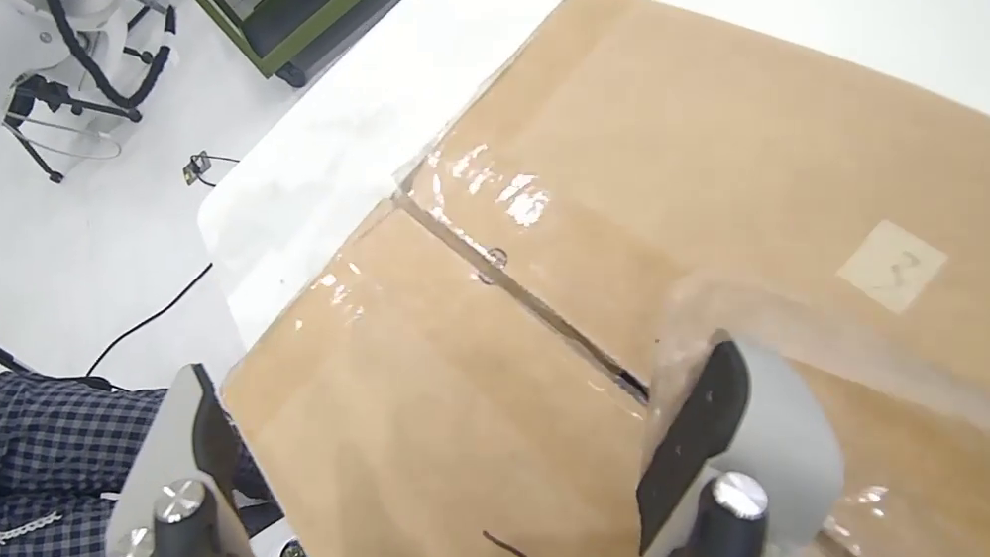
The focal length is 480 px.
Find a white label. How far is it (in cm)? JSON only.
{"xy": [893, 268], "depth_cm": 11.8}
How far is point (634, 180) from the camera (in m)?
0.156
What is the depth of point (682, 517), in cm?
7.8
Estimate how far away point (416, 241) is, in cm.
18.4
